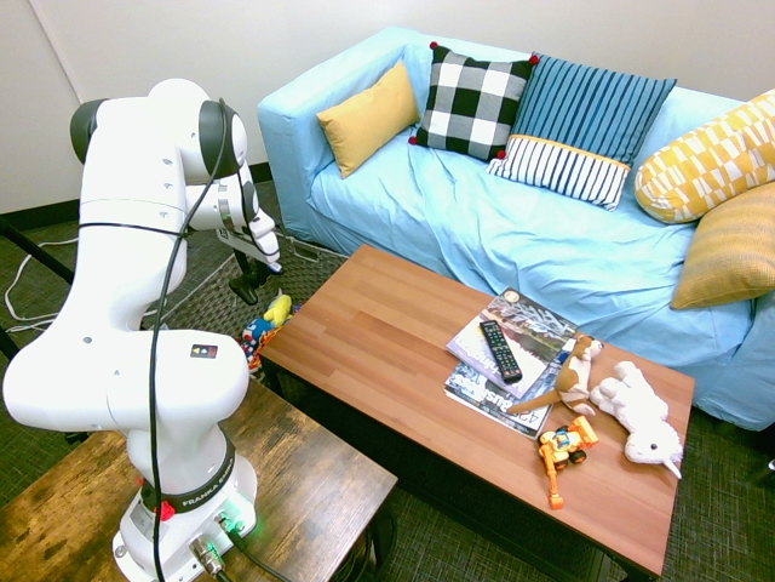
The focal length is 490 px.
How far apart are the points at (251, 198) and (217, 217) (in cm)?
8.2
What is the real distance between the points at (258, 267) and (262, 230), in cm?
13.4
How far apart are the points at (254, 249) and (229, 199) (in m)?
0.193
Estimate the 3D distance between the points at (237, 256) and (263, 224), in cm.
17.3
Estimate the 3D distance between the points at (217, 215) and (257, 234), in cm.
12.9
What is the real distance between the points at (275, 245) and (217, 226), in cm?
17.4
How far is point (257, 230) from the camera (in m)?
1.156
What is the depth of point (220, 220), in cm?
104.9
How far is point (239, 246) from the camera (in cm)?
125.1
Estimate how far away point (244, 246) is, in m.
1.237
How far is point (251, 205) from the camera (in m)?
1.058
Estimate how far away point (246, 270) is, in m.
1.331
